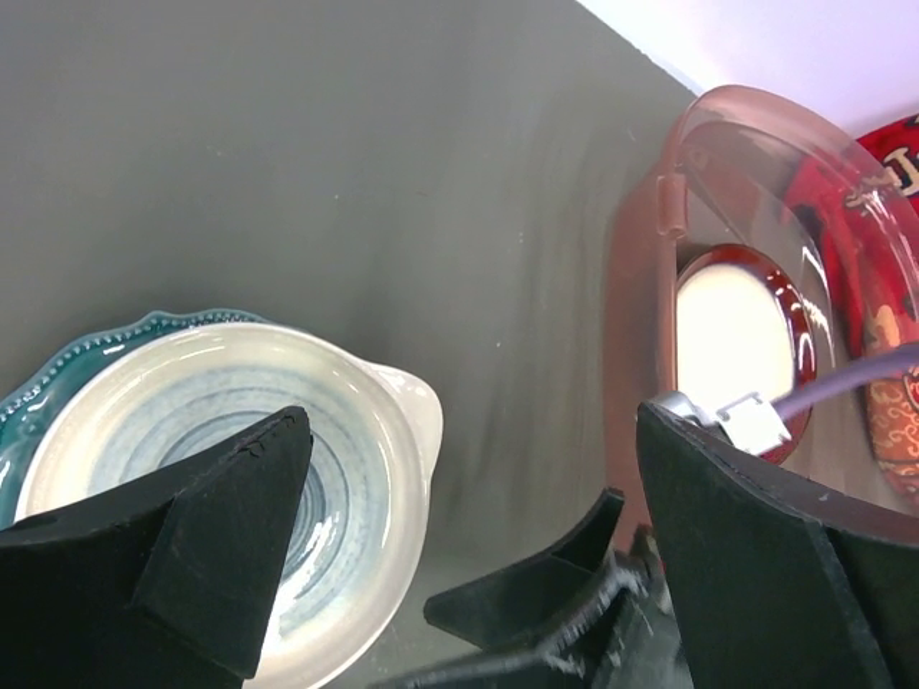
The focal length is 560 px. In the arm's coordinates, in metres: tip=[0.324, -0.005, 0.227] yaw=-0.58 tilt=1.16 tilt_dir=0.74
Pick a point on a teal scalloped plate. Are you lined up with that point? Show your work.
Teal scalloped plate: at (36, 402)
Going straight down, the gripper lands at: (301, 446)
Offset right in the picture ≈ -0.127 m
Offset up in the picture ≈ 0.016 m
Picture right, in the arm's axes = (cos(yaw), sin(yaw)) = (cos(-0.58), sin(-0.58)) = (0.836, -0.548)
Picture up, in the arm's axes = (-sin(yaw), cos(yaw)) = (0.548, 0.836)
Move = offset right × picture right + offset up × picture up = -0.127 × (0.836, -0.548) + 0.016 × (0.548, 0.836) = (-0.097, 0.083) m
Goal = tip + move = (0.324, -0.005) + (-0.097, 0.083) = (0.227, 0.078) m
Distance to move = √((-0.097)² + 0.083²) = 0.128 m
Lined up (within 0.02 m)? 0.128 ≥ 0.02, so no
